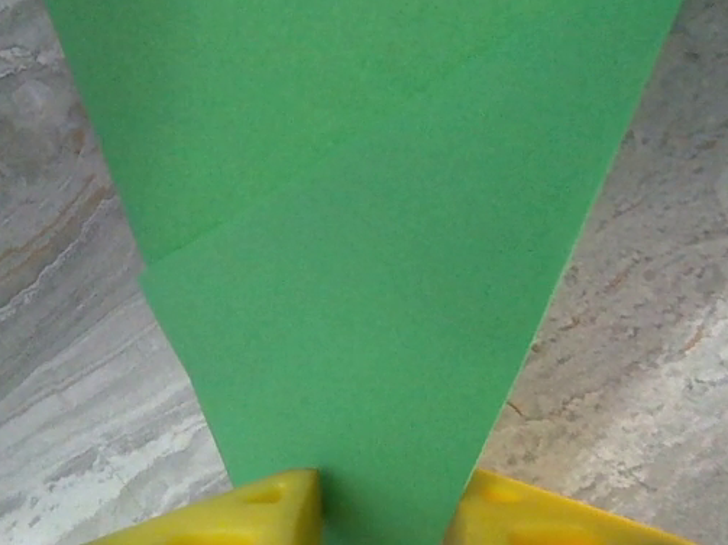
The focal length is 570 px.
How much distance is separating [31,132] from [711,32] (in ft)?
0.448

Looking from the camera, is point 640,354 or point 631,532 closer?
point 631,532

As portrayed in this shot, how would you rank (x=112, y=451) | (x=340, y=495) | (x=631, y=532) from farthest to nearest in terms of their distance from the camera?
(x=112, y=451)
(x=340, y=495)
(x=631, y=532)

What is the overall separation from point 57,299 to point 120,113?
0.042 meters

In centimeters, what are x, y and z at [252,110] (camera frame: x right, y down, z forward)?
(-2.2, -3.1, 11.1)

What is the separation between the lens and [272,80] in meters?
0.110

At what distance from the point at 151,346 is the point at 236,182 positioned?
38 mm

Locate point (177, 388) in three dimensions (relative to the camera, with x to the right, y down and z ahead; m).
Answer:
(-0.038, 0.024, 0.115)

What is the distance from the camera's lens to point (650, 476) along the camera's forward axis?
0.100m

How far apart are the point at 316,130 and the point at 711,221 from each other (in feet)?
0.240

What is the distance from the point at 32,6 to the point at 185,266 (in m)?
0.069

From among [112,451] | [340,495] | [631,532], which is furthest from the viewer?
[112,451]

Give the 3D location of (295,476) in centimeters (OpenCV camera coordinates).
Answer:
(-1.0, 3.1, 8.5)

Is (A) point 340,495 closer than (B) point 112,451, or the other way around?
(A) point 340,495

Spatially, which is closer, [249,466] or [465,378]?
[465,378]

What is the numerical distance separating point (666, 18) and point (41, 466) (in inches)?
5.94

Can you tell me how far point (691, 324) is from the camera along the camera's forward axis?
10.0 centimetres

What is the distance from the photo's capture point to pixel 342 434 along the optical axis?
9.2 cm

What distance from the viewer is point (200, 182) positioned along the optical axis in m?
0.113

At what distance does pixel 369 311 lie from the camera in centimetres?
8.9

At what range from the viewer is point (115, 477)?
11.7 cm

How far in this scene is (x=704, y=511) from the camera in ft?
0.322

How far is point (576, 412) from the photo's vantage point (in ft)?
0.336
